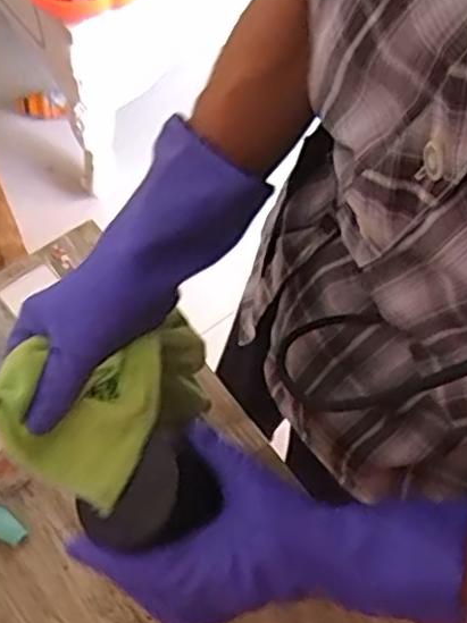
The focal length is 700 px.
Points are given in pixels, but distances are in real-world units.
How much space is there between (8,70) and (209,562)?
75.84 inches

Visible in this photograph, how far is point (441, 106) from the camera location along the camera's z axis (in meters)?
0.28

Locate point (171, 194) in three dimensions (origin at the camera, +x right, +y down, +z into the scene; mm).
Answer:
(-40, -72, 443)

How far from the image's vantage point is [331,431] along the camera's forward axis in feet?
1.72

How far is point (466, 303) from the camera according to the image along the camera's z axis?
0.32 m

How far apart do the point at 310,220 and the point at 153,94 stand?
3.704ft

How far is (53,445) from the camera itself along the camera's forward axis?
16.99 inches

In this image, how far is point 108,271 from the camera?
0.44m

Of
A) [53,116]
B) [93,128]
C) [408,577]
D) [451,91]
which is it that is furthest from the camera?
[53,116]

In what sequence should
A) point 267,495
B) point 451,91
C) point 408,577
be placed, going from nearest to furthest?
point 451,91, point 408,577, point 267,495

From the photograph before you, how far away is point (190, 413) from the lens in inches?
20.34

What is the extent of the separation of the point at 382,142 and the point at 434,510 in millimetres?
220

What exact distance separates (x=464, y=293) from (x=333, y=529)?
177 mm

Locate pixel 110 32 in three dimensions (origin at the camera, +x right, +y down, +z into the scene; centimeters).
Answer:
(-23.1, -51.4, 134.3)

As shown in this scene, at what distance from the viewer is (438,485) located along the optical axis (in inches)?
19.59

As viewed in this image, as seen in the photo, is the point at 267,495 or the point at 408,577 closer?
the point at 408,577

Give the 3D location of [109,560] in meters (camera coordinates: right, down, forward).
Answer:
(-0.079, 0.158, 0.425)

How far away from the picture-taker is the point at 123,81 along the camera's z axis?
1.44 meters

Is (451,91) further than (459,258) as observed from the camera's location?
No

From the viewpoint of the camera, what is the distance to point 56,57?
1433 mm

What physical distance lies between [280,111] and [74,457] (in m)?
0.26

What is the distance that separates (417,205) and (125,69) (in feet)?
4.06
